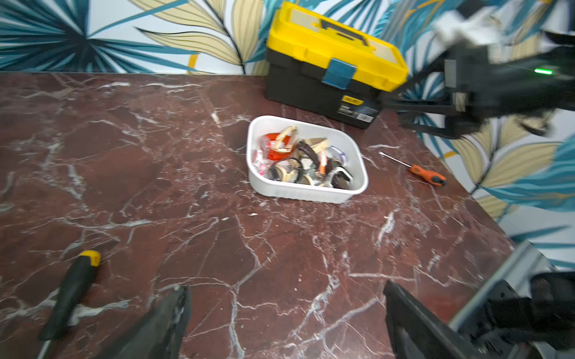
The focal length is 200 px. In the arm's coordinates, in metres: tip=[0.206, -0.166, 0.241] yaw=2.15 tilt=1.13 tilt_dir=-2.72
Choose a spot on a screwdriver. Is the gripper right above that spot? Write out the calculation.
Screwdriver: pixel (81, 274)
Spot straight below the gripper: (233, 322)
Error right in the image ≈ -0.188 m
Error up in the image ≈ 0.041 m
Image right, in the arm's axes = (cos(yaw), sin(yaw)) = (cos(2.15), sin(2.15)) = (-0.547, 0.837)
Image up, in the arm's axes = (-sin(yaw), cos(yaw)) = (-0.837, -0.547)
Move = error right × image right + error up × image up = -0.188 × (-0.547, 0.837) + 0.041 × (-0.837, -0.547) = (0.069, -0.180) m
Target = tip + move = (0.206, -0.166) + (0.069, -0.180) = (0.275, -0.346) m
Length of the move = √(0.069² + (-0.180)²) = 0.193 m
Lined up (within 0.02 m)? 0.193 ≥ 0.02, so no
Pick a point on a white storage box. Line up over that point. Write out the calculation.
White storage box: pixel (264, 125)
Spot straight below the gripper: (233, 322)
Error right in the image ≈ 0.008 m
Error up in the image ≈ 0.315 m
Image right, in the arm's axes = (cos(yaw), sin(yaw)) = (cos(2.15), sin(2.15)) = (-0.547, 0.837)
Image up, in the arm's axes = (-sin(yaw), cos(yaw)) = (-0.837, -0.547)
Move = error right × image right + error up × image up = 0.008 × (-0.547, 0.837) + 0.315 × (-0.837, -0.547) = (-0.268, -0.166) m
Target = tip + move = (0.206, -0.166) + (-0.268, -0.166) = (-0.062, -0.332) m
Length of the move = √((-0.268)² + (-0.166)²) = 0.315 m
Lined up before the move (within 0.02 m)? 0.315 ≥ 0.02, so no
